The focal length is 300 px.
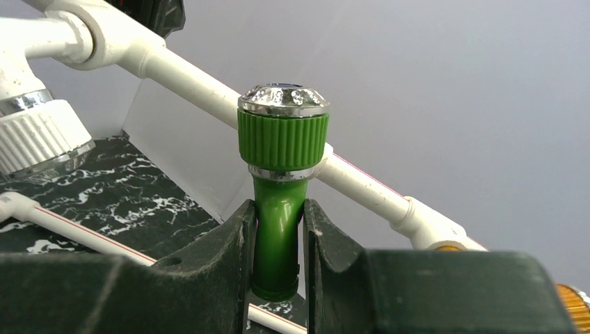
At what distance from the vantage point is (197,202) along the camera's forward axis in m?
0.769

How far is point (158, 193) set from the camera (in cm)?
70.9

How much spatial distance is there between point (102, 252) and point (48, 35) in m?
0.437

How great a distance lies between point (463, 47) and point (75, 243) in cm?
75.3

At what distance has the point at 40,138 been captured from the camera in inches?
5.04

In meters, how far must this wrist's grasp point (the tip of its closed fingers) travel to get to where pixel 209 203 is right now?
0.659

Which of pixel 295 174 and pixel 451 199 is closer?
pixel 295 174

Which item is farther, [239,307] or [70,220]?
[70,220]

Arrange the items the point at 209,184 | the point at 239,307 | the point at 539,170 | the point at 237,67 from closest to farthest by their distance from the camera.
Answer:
the point at 239,307
the point at 539,170
the point at 237,67
the point at 209,184

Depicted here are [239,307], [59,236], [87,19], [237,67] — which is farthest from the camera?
[237,67]

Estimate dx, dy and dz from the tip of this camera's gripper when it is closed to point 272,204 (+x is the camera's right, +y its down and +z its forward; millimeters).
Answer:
(-2, -4, -26)

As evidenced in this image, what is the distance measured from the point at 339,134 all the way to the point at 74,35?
53.0 cm

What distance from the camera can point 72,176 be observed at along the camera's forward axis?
0.602 meters

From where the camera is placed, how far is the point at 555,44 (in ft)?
1.651

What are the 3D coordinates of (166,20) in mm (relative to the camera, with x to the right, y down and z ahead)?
(-117, -136, 272)

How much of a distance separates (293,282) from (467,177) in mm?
562

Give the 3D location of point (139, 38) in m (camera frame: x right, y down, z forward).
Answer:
(-0.107, -0.090, 0.204)

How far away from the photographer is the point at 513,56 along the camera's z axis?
52.4 cm

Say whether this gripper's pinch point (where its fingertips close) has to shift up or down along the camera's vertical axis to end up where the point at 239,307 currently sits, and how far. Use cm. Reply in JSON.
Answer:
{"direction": "down", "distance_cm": 2.5}

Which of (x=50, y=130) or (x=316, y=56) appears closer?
(x=50, y=130)

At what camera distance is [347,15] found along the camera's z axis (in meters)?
0.610

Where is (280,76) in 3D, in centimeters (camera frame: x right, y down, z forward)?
(-3.3, -20.9, 67.5)

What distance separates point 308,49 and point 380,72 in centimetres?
16.2

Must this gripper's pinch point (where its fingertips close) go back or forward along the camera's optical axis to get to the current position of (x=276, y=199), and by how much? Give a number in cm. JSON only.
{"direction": "back", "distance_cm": 2.6}

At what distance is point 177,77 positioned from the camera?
0.213m

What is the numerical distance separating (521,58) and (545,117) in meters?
0.113

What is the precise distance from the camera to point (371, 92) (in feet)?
2.019
